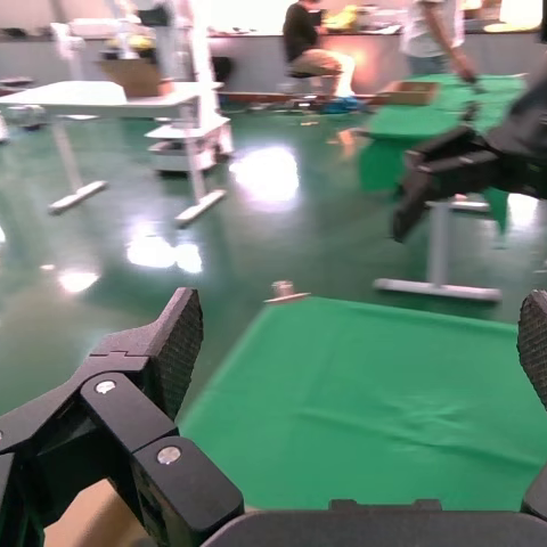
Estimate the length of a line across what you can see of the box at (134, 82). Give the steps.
True size ≈ 19.8 cm
Endpoints: (134, 59), (135, 97)
Size in pixels = sqrt((135 - 134)^2 + (97 - 59)^2) = 38 px
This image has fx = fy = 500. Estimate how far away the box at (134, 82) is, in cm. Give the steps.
Distance from the camera = focal length * true size / size in pixels = 500 * 19.8 / 38 = 260.5 cm
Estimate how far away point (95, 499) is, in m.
0.57
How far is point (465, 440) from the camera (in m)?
0.65
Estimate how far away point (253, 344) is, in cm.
84.3
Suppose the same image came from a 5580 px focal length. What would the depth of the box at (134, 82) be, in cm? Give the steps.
Distance from the camera = focal length * true size / size in pixels = 5580 * 19.8 / 38 = 2907.5 cm
